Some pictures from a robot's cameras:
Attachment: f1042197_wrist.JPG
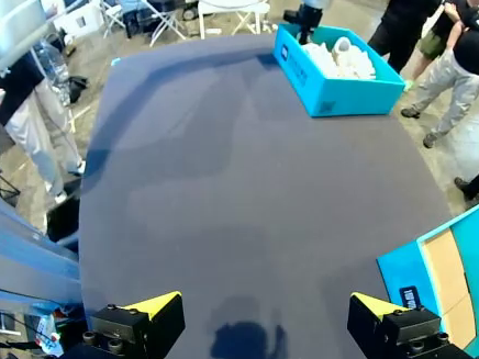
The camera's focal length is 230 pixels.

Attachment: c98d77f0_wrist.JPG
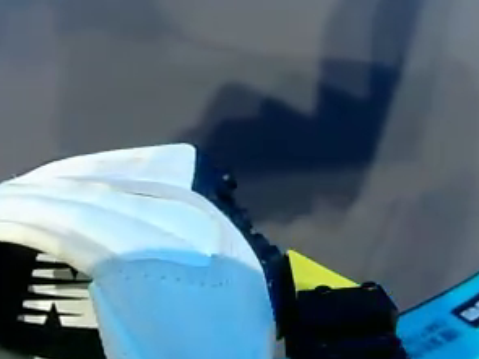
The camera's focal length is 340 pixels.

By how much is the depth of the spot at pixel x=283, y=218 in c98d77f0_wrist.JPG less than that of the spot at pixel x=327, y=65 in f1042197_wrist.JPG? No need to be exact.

24 centimeters

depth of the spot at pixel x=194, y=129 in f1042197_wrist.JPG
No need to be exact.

59 centimeters

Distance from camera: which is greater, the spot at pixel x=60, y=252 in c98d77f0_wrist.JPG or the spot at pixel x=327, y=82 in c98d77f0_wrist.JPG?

the spot at pixel x=327, y=82 in c98d77f0_wrist.JPG

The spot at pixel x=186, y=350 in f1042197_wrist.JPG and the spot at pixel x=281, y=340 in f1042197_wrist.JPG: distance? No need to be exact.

18 centimeters

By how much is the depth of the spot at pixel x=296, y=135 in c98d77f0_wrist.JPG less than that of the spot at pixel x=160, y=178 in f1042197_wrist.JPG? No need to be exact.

16 centimeters

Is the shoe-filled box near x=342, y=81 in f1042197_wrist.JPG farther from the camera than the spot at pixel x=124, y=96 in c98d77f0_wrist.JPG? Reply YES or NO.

YES

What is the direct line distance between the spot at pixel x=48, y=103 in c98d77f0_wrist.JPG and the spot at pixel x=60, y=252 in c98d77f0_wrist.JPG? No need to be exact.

35 centimeters

